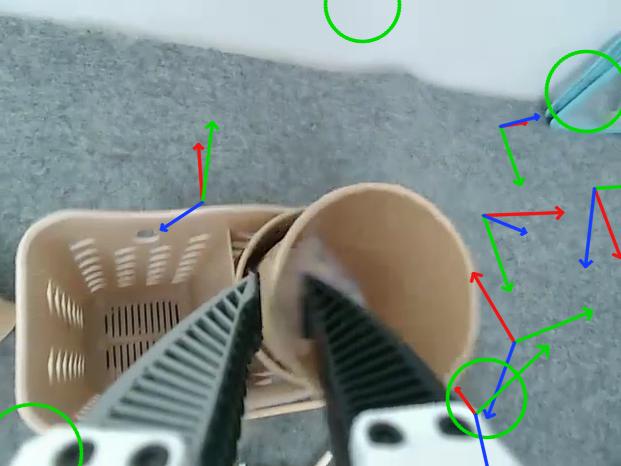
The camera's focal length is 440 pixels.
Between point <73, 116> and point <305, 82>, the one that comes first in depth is point <73, 116>.
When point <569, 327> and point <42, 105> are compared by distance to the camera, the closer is point <42, 105>.
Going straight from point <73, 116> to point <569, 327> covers 426 mm.
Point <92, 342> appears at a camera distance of 262 mm.
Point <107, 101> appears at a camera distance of 304 mm.
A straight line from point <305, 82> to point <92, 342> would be 251 mm long.
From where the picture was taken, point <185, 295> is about 286 mm away.
